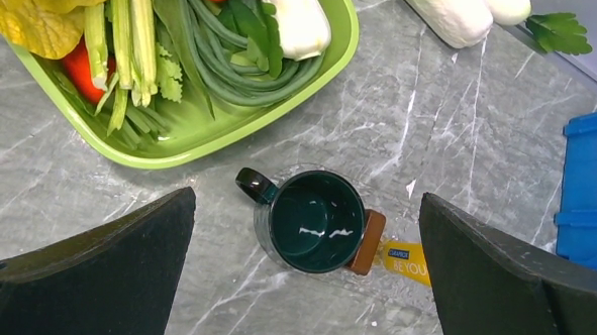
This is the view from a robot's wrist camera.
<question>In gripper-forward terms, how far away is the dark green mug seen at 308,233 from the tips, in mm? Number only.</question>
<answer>119</answer>
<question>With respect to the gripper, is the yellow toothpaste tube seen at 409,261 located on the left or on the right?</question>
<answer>right</answer>
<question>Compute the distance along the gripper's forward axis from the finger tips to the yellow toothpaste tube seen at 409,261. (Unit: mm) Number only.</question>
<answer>64</answer>
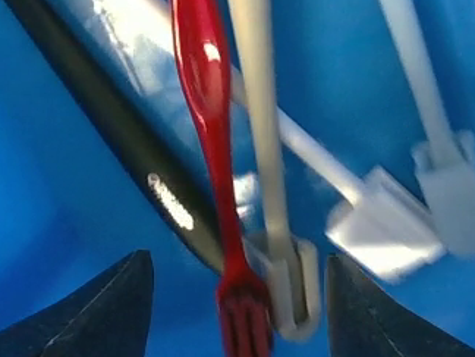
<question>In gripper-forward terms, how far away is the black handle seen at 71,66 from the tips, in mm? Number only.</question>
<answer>48</answer>
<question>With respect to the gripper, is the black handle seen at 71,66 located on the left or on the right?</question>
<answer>left</answer>
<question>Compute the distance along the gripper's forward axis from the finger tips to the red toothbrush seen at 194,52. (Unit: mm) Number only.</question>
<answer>34</answer>
